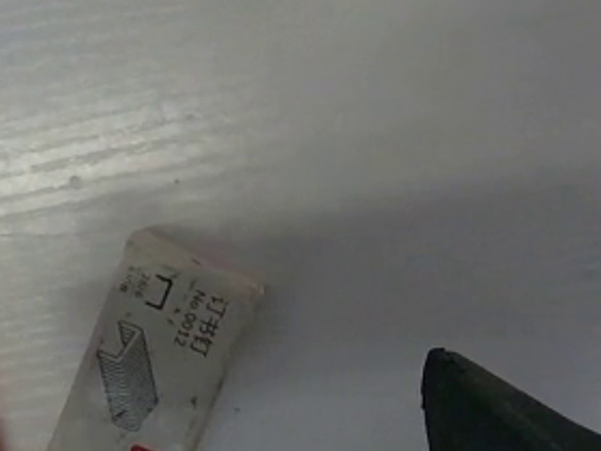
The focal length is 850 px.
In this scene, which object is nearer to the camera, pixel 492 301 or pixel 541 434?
pixel 541 434

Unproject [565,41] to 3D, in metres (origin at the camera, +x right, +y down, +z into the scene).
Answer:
(0.055, -0.039, 0.185)

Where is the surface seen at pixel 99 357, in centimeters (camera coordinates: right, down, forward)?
(-4.2, 2.8, 17.4)

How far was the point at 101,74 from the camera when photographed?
184 millimetres

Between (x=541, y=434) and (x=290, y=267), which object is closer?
(x=541, y=434)

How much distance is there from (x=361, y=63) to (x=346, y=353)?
6.4 centimetres

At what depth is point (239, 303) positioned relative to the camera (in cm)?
17.4

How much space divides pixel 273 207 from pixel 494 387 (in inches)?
3.01

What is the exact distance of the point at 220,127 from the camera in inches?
7.30

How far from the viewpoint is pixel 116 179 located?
0.610 feet

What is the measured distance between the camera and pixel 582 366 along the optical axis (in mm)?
192

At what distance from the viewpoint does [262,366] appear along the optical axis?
0.626ft

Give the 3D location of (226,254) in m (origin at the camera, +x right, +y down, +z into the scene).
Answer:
(-0.017, 0.007, 0.188)

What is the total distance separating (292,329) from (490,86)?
6.8 cm

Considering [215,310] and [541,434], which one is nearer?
[541,434]

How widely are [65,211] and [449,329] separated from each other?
9.0 cm

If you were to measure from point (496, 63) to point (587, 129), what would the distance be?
0.95 inches

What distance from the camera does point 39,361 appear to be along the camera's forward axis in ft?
0.622

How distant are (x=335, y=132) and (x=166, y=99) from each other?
0.038 metres

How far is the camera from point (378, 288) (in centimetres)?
19.0

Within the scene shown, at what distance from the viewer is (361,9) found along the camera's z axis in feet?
0.602
